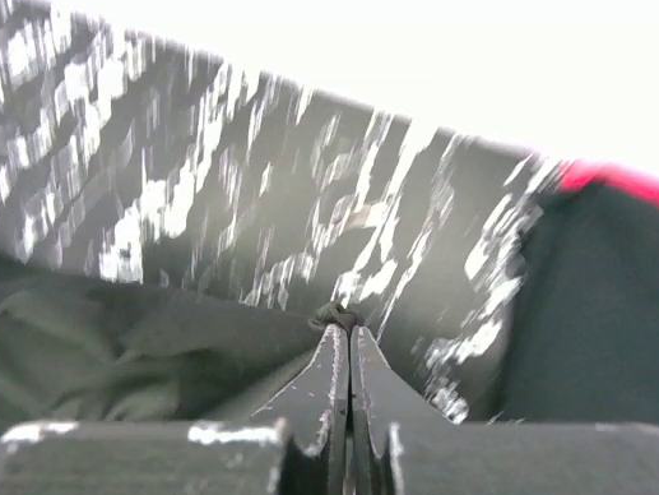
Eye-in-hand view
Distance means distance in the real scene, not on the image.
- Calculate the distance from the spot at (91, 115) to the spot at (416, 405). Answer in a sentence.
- A straight line from the spot at (91, 115) to the spot at (416, 405) would be 597 mm long.
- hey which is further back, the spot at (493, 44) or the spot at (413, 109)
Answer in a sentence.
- Of the pair the spot at (493, 44) and the spot at (413, 109), the one farther out is the spot at (413, 109).
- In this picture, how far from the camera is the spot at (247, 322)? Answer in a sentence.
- The distance between the lens and the spot at (247, 322) is 454 mm.
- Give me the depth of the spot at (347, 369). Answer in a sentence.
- The distance from the camera to the spot at (347, 369) is 108 mm.
